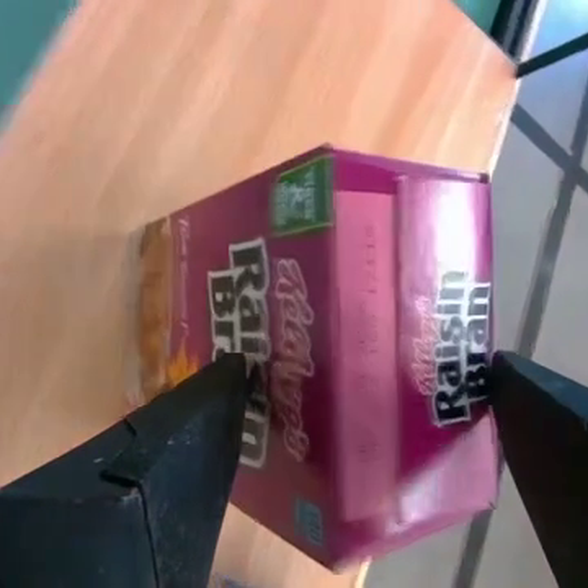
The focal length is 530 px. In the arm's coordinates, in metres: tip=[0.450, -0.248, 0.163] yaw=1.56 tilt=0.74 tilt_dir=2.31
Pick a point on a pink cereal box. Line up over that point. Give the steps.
Pink cereal box: pixel (301, 360)
Spot straight below the gripper: (387, 386)
Error right in the image: about -0.022 m
Error up in the image: about 0.005 m
Image right, in the arm's axes = (cos(yaw), sin(yaw)) = (cos(1.56), sin(1.56)) = (0.011, 1.000)
Image up, in the arm's axes = (-sin(yaw), cos(yaw)) = (-1.000, 0.011)
Move = error right * image right + error up * image up = -0.022 * (0.011, 1.000) + 0.005 * (-1.000, 0.011) = (-0.005, -0.022) m
Target = tip + move = (0.450, -0.248) + (-0.005, -0.022) = (0.445, -0.270) m
Length of the move = sqrt((-0.005)^2 + (-0.022)^2) = 0.023 m
Already lined up (within 0.02 m)? 0.023 >= 0.02, so no
